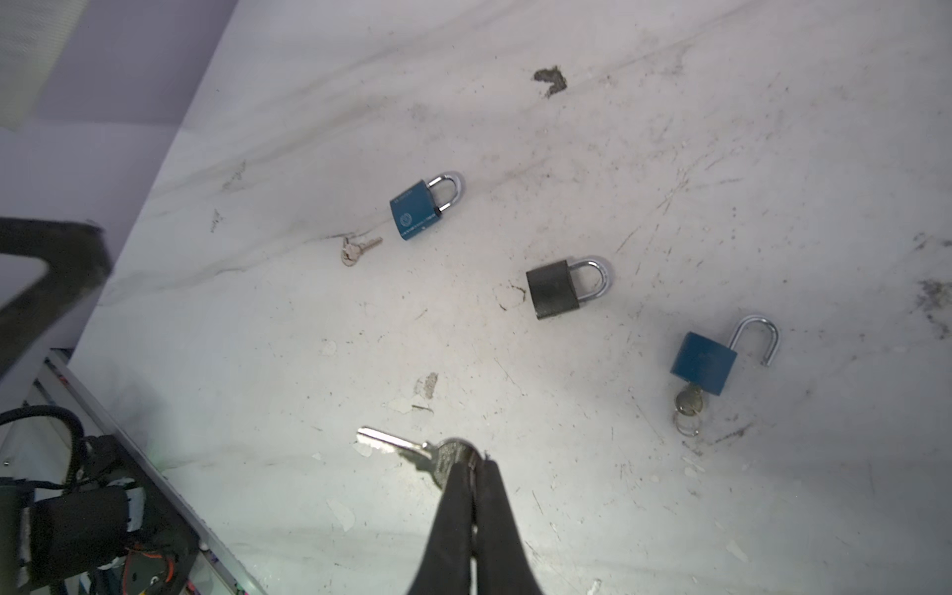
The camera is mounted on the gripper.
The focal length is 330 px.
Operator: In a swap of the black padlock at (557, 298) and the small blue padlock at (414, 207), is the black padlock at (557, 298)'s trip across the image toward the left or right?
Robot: Left.
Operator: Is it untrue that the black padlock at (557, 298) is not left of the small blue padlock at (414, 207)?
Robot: No.
